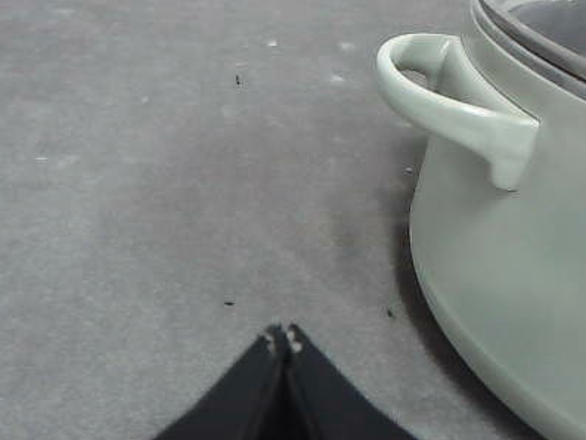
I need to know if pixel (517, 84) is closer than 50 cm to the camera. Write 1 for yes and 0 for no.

1

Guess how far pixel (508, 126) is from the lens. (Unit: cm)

Around 19.9 cm.

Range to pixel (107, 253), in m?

Around 0.325 m.

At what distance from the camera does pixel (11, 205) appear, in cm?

Around 35.0 cm.

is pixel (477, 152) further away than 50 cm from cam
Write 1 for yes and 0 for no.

0

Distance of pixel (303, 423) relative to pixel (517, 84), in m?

Around 0.147 m.

